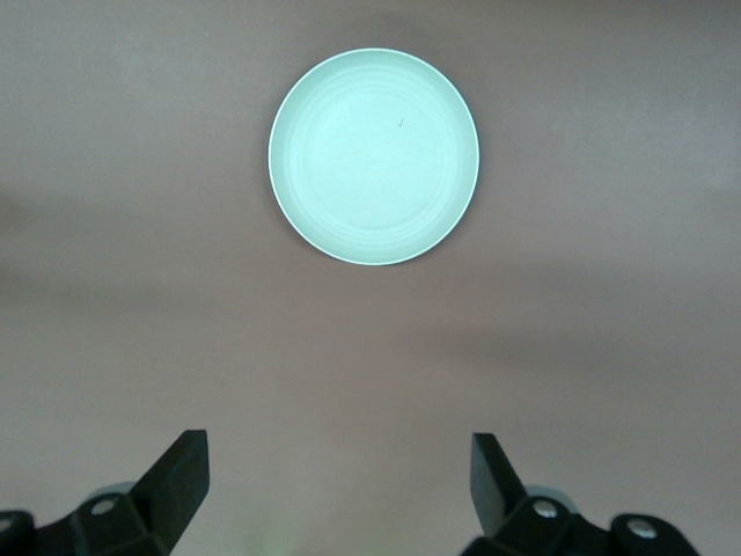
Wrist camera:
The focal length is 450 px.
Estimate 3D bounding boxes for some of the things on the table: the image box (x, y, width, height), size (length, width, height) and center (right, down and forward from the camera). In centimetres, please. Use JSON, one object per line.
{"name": "light turquoise plate", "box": [269, 49, 210, 216], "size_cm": [22.5, 22.1, 1.6], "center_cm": [0.2, -12.8, 49.8]}

